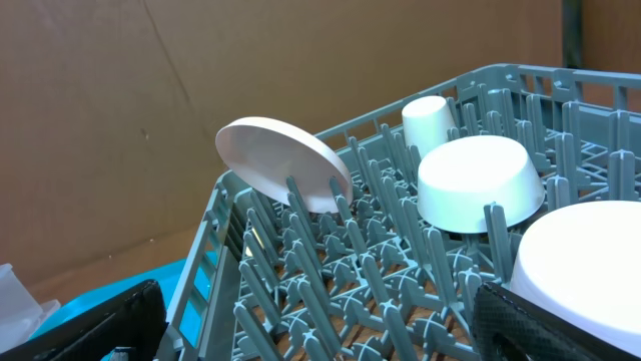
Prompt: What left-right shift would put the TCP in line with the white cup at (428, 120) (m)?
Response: 0.135 meters right

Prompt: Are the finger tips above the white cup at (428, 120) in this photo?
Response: no

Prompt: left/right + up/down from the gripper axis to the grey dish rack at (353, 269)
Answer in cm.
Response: 3.7 centimeters right, 16.0 centimeters down

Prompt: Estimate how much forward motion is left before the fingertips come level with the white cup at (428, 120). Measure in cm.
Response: 32.5 centimeters

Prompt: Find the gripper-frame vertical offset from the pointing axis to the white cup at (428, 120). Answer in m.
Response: 0.030 meters down

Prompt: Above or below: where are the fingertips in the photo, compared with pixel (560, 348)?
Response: above

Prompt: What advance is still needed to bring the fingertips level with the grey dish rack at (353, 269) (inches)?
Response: 8.0 inches

